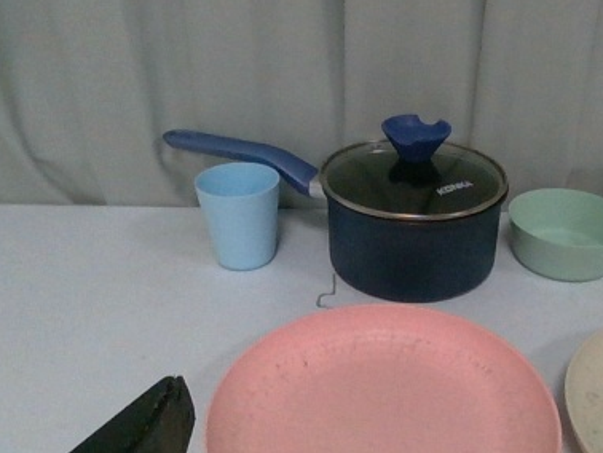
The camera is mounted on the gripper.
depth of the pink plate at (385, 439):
42.3 centimetres.
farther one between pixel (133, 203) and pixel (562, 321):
Pixel (133, 203).
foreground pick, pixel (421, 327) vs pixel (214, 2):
Pixel (421, 327).
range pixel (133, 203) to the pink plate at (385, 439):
42.1 centimetres.
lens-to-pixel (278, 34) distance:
59.3 centimetres.
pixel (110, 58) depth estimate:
61.3 centimetres.
